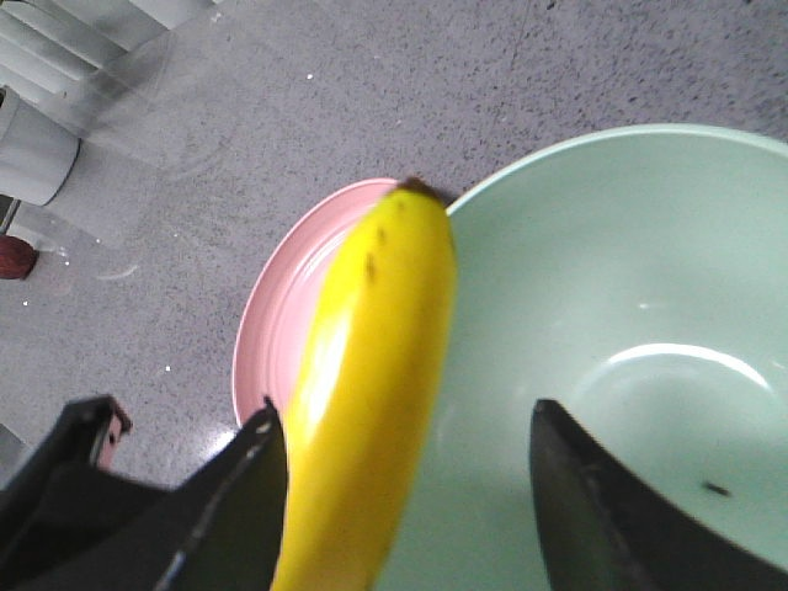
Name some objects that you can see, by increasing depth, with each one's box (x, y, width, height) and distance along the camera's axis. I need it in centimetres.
light green bowl: [377, 124, 411, 467]; 23.5 cm
pink plate: [233, 179, 163, 246]; 45.7 cm
dark red object: [0, 235, 38, 44]; 98.1 cm
white pot: [0, 86, 79, 120]; 100.2 cm

